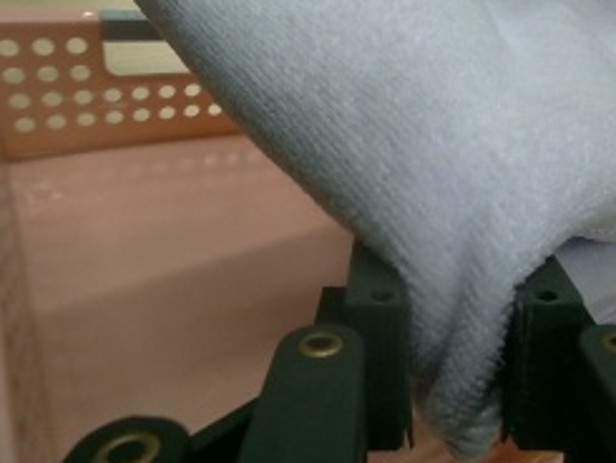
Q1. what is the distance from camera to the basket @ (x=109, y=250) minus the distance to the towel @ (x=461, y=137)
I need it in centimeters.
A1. 22.1 centimetres

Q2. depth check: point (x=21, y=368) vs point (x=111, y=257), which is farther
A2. point (x=111, y=257)

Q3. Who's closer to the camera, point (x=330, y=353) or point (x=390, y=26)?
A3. point (x=330, y=353)

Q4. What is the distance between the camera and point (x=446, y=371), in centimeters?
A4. 8.8 centimetres

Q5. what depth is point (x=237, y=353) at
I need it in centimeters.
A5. 28.4 centimetres

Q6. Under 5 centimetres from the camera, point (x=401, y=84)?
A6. no

